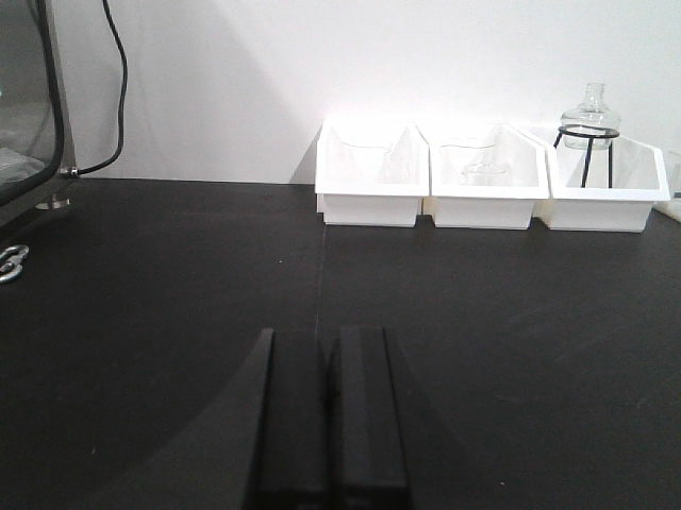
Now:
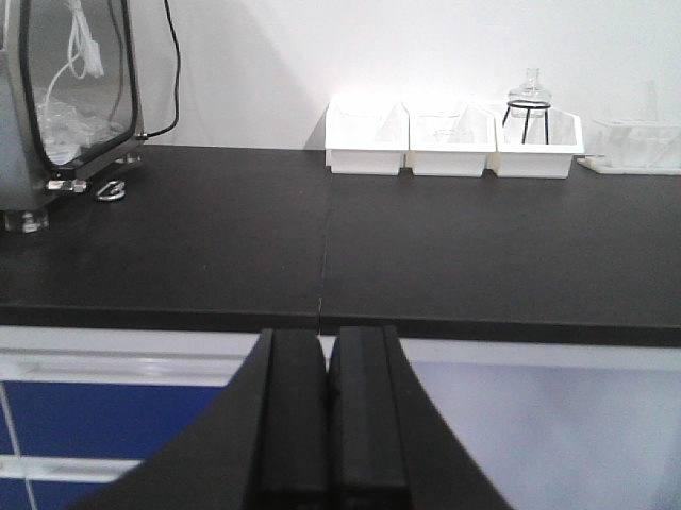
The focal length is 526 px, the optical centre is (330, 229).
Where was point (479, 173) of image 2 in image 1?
[524, 225]
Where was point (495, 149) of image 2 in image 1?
[548, 195]
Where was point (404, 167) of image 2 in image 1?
[422, 214]
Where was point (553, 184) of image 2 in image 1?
[626, 241]
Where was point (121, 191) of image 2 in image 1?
[17, 267]
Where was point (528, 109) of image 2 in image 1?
[589, 139]
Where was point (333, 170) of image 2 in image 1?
[327, 220]
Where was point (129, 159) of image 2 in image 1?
[55, 204]
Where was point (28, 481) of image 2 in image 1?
out of view
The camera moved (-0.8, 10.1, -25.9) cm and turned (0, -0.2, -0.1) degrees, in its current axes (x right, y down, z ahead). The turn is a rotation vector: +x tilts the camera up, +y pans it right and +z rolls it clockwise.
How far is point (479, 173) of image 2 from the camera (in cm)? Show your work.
Same point in image 1: (524, 225)
Lens distortion: small
Without the rotation = (524, 225) rotated by (0, 0.2, 0.1) degrees = (526, 225)
Shift in y = 225 - 173 = 52 px
Pixels from centre = 225 - 229 = -4 px
Depth = (focal length · move down - pixels from centre · move ahead) / shift = (526 · 10.1 - (-4) · (-25.9)) / 52 = (5312.6 - 103.6) / 52 = 5209 / 52 = 100.2 cm
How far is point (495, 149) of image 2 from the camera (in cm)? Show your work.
Same point in image 1: (548, 195)
Lens distortion: small
Without the rotation = (548, 195) rotated by (0, 0.2, 0.1) degrees = (550, 195)
Shift in x = 550 - 495 = 55 px
Pixels from centre = 550 - 330 = 220 px
Depth = (focal length · move right - pixels from centre · move ahead) / shift = (526 · (-0.8) - 220 · (-25.9)) / 55 = (-420.8 - (-5698)) / 55 = 5277.2 / 55 = 95.9 cm
